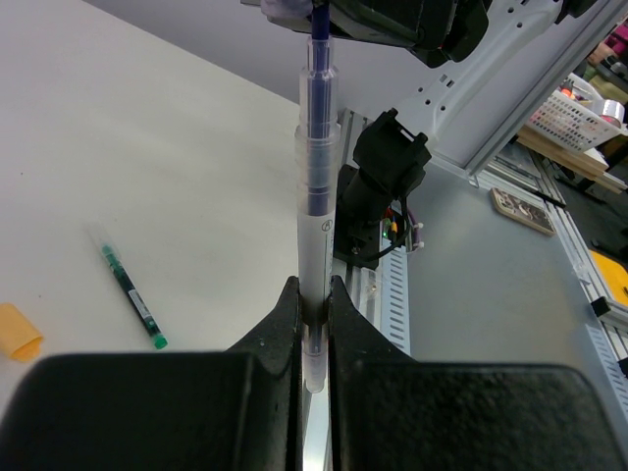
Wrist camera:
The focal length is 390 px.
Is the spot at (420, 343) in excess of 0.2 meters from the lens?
Yes.
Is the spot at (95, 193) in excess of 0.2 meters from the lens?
Yes.
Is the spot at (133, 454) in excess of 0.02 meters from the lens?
Yes.
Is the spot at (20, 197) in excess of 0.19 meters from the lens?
Yes.
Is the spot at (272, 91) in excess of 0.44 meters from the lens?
Yes.
